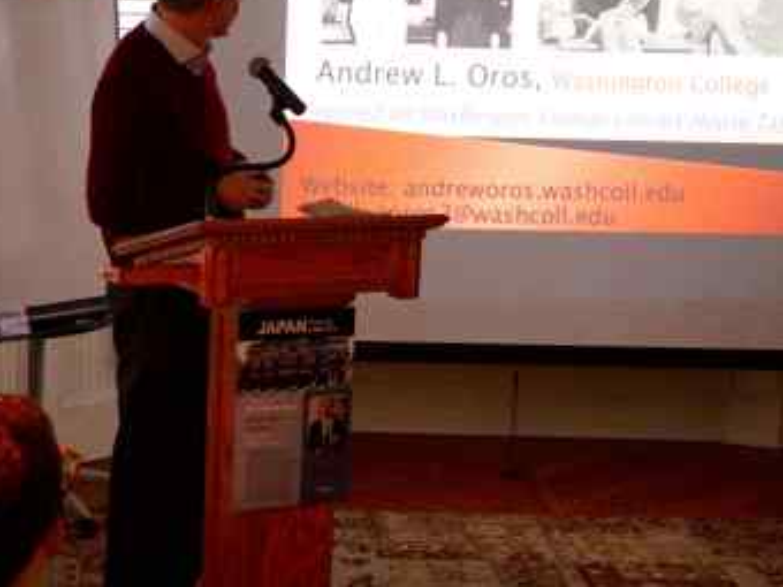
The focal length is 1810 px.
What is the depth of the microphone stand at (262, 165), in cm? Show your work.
Opposite edges: (287, 110), (239, 172)
Physical size across the line of sight ≈ 14.3 cm
Size in pixels = √((287 − 239)² + (172 − 110)²) = 78 px
Depth = focal length × physical size / size in pixels = 1810 × 14.3 / 78 = 331.8 cm
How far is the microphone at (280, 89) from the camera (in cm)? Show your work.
Opposite edges: (251, 58), (298, 115)
Physical size across the line of sight ≈ 13.3 cm
Size in pixels = √((298 − 251)² + (115 − 58)²) = 74 px
Depth = focal length × physical size / size in pixels = 1810 × 13.3 / 74 = 325.3 cm
